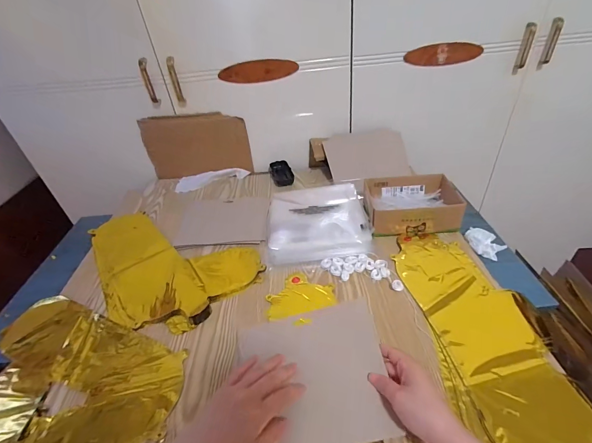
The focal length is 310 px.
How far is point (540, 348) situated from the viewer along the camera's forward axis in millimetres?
434

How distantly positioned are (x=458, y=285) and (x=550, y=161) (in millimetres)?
1069

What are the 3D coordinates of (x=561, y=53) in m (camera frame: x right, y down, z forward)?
(0.961, -0.608, 1.058)

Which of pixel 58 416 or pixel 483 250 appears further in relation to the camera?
pixel 483 250

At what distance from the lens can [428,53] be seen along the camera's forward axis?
75.3 centimetres

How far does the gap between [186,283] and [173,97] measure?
19.53 inches

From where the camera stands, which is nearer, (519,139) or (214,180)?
(214,180)

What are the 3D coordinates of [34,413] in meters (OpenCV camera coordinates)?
(-0.349, 0.257, 0.430)

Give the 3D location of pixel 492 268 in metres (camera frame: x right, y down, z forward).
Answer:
(0.382, 0.090, 0.585)

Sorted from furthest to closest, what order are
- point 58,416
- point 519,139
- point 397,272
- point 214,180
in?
point 519,139 > point 214,180 > point 397,272 > point 58,416

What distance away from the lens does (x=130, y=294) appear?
1.896ft

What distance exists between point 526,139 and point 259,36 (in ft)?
3.747

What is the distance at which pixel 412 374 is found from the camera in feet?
1.163

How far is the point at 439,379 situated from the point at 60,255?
0.791 metres

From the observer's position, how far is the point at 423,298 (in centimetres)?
52.0

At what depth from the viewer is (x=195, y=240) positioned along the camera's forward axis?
0.684 metres

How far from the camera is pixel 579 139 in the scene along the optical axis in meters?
1.101

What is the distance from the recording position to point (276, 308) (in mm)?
530

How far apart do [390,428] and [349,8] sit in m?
0.819

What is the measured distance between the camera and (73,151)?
3.459ft

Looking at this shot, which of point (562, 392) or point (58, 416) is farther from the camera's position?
point (58, 416)

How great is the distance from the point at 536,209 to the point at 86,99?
1.810m

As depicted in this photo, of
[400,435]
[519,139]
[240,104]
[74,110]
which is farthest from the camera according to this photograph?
[519,139]
